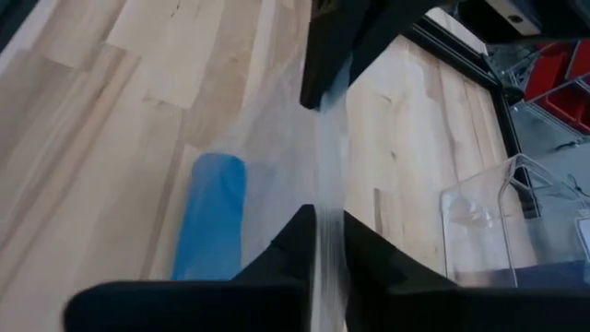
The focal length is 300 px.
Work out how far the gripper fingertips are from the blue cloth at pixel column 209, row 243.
~6.3 inches
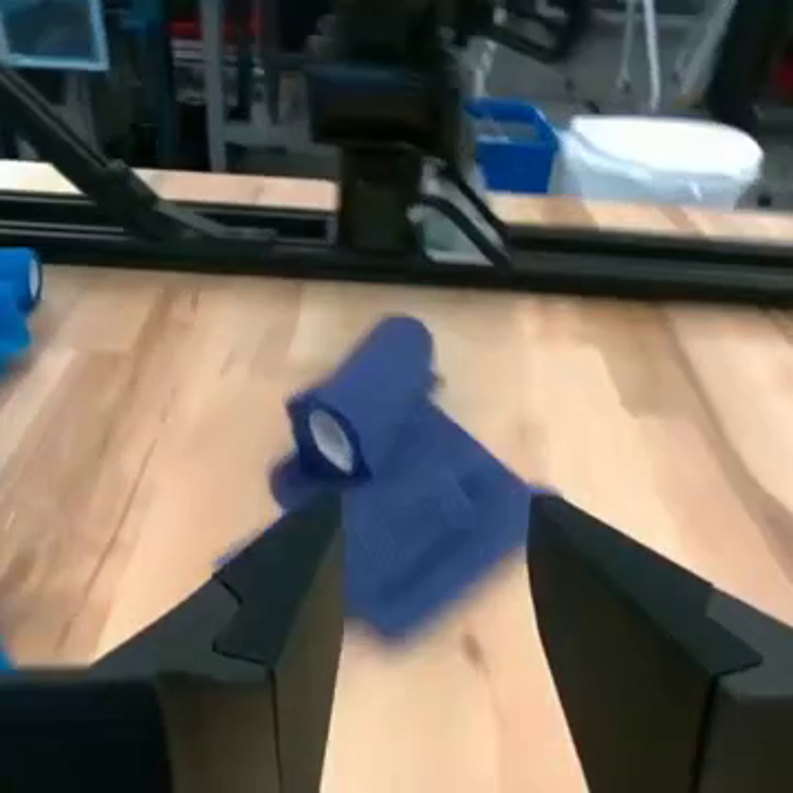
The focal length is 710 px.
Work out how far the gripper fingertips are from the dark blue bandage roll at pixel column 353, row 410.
~7.4 inches
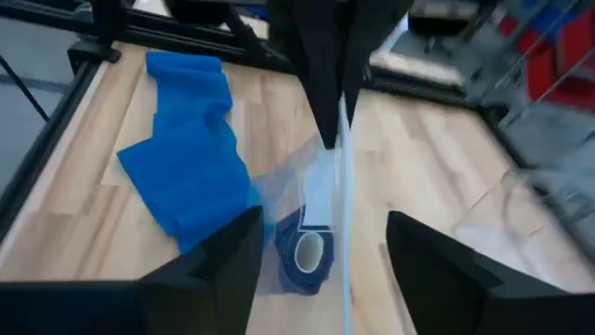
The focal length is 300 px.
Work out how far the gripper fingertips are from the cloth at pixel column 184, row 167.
~10.5 inches
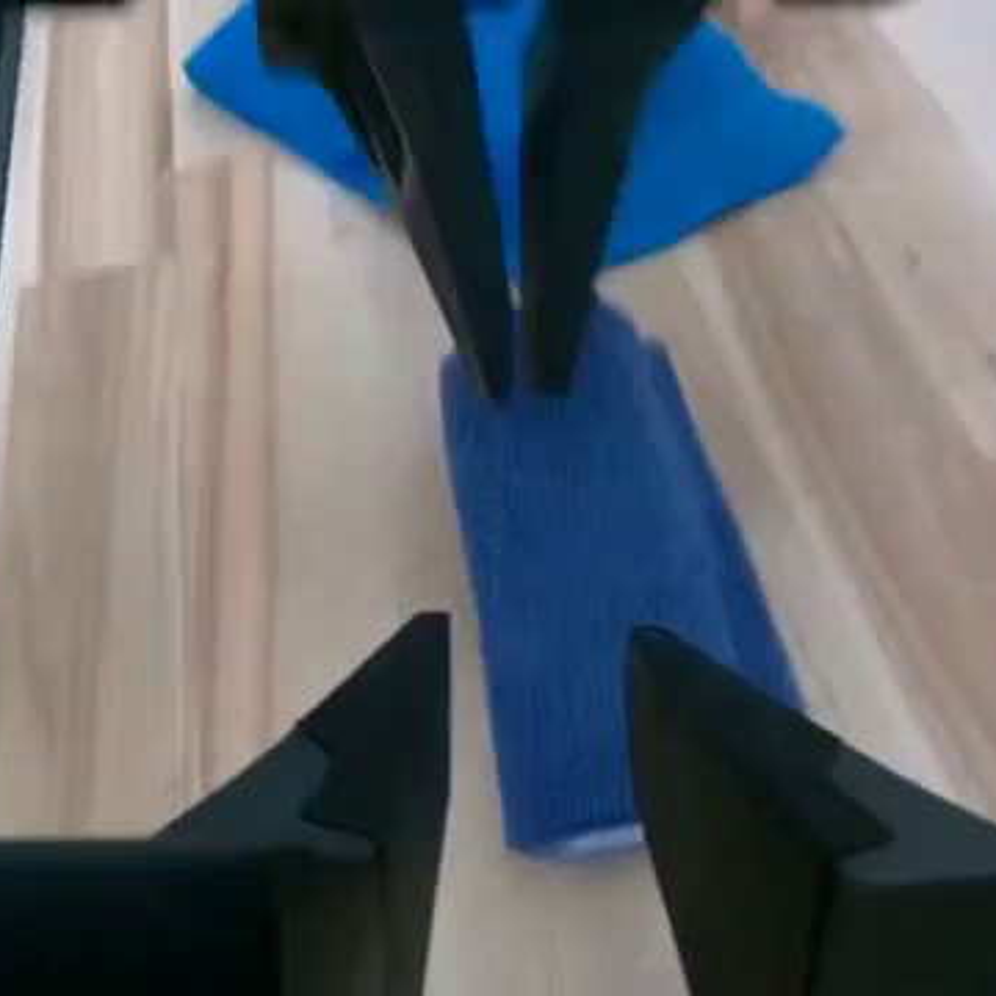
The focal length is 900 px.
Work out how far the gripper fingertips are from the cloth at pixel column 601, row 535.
~2.0 inches
